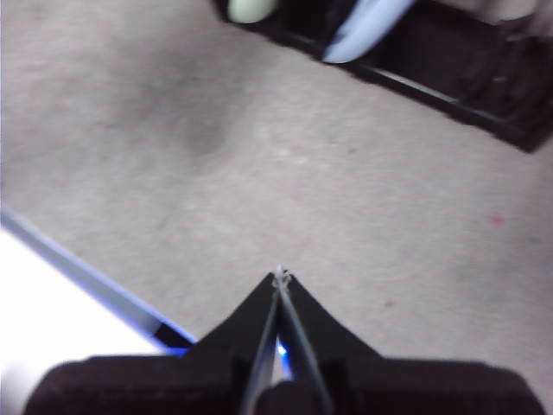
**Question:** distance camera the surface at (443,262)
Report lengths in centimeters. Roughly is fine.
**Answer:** 38cm

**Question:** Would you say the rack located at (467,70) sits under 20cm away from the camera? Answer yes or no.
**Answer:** no

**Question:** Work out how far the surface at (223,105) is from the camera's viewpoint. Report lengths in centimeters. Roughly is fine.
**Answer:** 47cm

